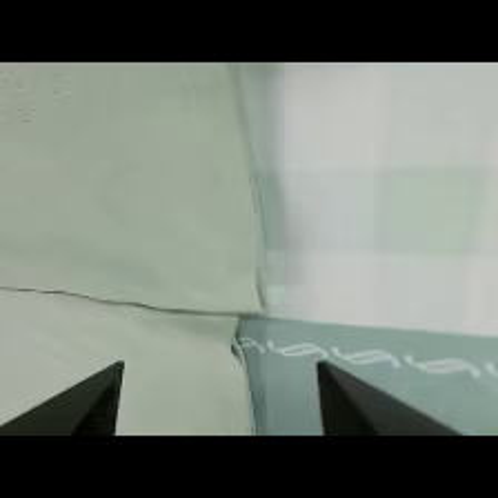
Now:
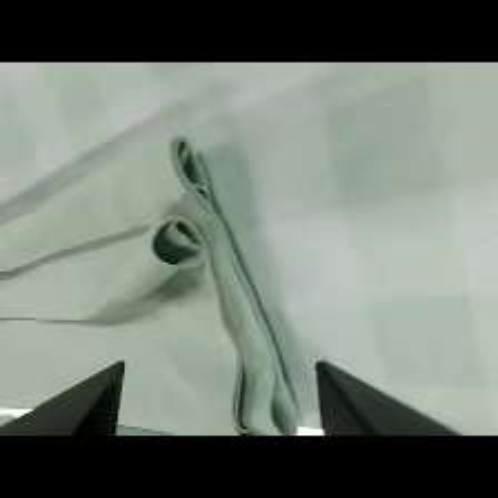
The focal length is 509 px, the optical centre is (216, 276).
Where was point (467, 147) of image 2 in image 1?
out of view
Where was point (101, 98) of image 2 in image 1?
out of view
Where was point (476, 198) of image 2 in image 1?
out of view
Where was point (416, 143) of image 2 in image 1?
out of view
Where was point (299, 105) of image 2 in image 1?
out of view
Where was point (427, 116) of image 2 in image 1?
out of view
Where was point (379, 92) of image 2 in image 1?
out of view
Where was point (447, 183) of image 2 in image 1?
out of view
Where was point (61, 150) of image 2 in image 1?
out of view
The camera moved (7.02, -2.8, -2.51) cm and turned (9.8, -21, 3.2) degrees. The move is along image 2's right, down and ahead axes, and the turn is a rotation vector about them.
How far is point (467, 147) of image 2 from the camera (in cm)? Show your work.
In image 1: out of view, so can't triangulate
Estimated depth ~ 16.7 cm
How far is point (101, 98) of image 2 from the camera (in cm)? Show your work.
In image 1: out of view, so can't triangulate
Estimated depth ~ 27.0 cm
